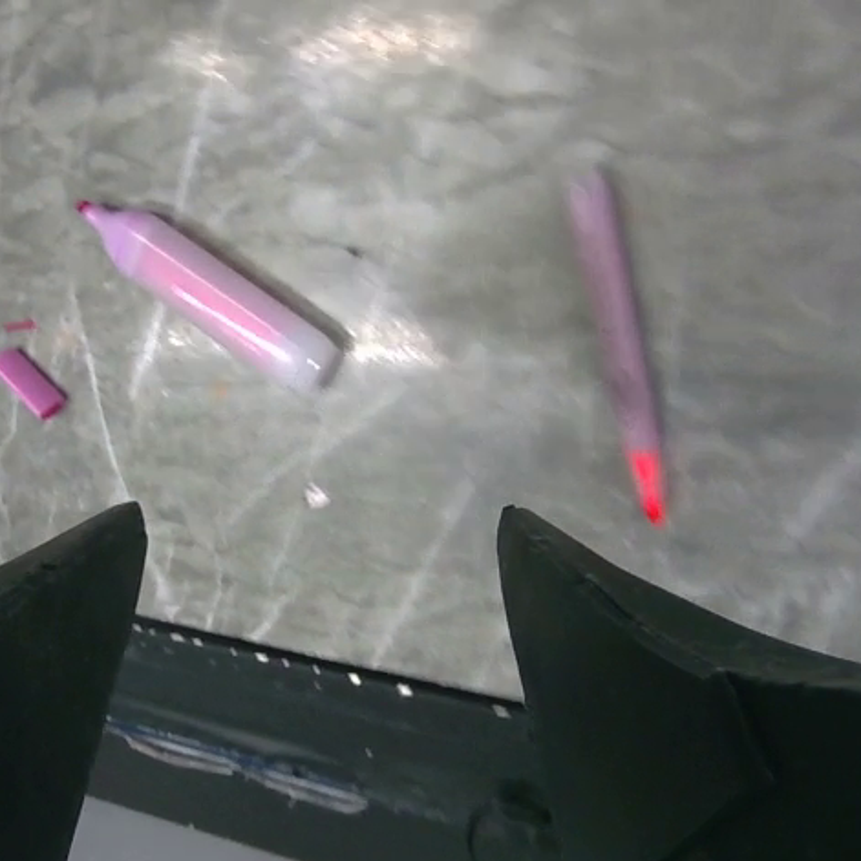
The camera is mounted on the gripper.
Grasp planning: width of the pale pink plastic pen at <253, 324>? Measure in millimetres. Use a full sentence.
Measured across, the pale pink plastic pen at <253, 324> comes to 22 mm.

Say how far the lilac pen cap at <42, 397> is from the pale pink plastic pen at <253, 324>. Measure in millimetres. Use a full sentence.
The actual distance between the lilac pen cap at <42, 397> and the pale pink plastic pen at <253, 324> is close to 105 mm.

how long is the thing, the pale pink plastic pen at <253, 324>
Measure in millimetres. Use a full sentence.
The longest side of the pale pink plastic pen at <253, 324> is approximately 103 mm.

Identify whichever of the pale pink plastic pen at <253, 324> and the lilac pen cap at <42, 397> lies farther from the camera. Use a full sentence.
Seen from the camera, of the pale pink plastic pen at <253, 324> and the lilac pen cap at <42, 397> the further one is the lilac pen cap.

